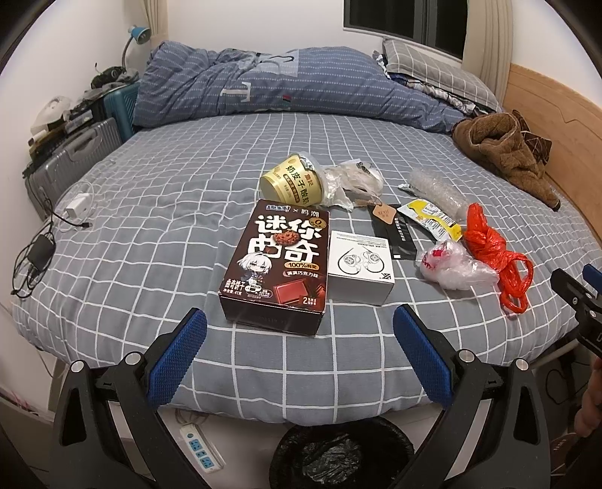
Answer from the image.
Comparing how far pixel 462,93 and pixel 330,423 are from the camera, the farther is pixel 462,93.
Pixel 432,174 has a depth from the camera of 38.7 centimeters.
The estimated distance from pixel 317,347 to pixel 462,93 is 122.6 centimeters.
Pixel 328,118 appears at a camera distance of 78.7 centimeters.
